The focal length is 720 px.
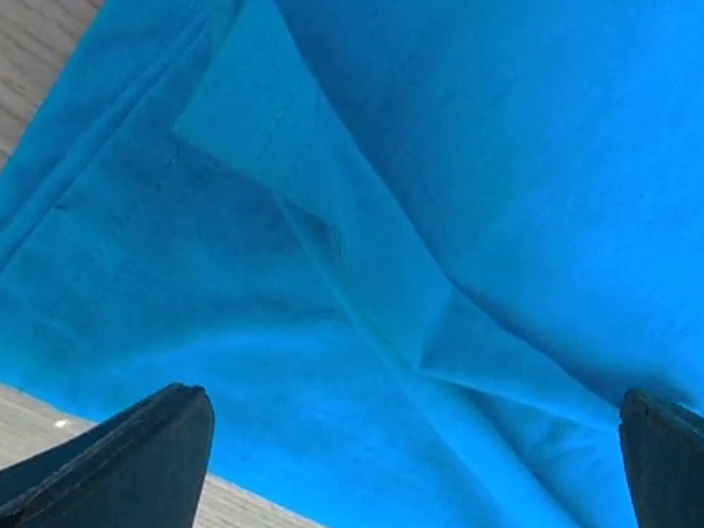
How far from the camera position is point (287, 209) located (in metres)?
0.165

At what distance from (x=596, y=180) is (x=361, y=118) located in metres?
0.066

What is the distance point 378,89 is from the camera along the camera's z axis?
0.539 ft

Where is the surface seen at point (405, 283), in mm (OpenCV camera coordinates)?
(13, 5, 171)

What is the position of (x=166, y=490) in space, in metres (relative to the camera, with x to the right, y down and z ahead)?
(-0.032, 0.040, 0.125)

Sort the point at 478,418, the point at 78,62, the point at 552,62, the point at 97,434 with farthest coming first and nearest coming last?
1. the point at 478,418
2. the point at 552,62
3. the point at 78,62
4. the point at 97,434

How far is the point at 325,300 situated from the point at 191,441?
0.052 meters

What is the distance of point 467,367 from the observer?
0.184 m

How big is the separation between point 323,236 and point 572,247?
7.1 centimetres

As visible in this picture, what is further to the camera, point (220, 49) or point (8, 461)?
point (8, 461)

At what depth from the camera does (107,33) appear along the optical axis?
0.148 metres

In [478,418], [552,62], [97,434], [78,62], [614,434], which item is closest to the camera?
[97,434]

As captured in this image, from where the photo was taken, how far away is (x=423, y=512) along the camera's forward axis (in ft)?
0.693

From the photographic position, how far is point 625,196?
0.619 feet

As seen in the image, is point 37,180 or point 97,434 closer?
point 97,434

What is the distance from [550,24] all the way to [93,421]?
14.5 centimetres

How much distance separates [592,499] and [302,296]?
127 mm

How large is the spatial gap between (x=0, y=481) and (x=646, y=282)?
0.170m

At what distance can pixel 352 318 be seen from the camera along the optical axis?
173mm

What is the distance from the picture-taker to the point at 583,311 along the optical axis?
7.84 inches

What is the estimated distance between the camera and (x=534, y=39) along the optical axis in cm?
16.8

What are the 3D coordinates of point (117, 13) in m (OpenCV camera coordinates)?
(-0.045, -0.048, 0.147)

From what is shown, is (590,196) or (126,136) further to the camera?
(590,196)
